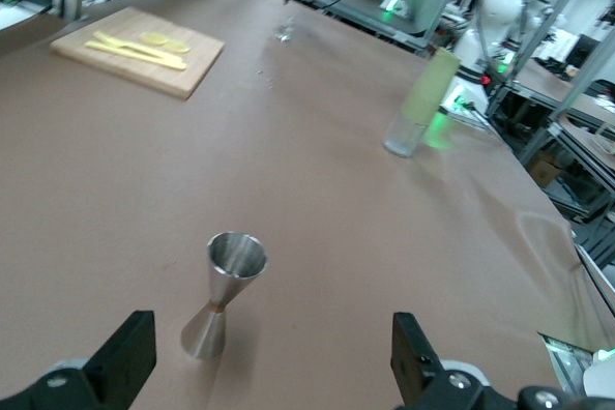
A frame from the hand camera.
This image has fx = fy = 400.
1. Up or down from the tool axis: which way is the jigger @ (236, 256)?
down
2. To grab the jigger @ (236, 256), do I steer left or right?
left
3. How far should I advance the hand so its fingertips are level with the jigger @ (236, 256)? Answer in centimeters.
16.4
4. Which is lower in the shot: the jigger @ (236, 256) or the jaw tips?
the jaw tips
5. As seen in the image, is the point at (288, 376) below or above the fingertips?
below
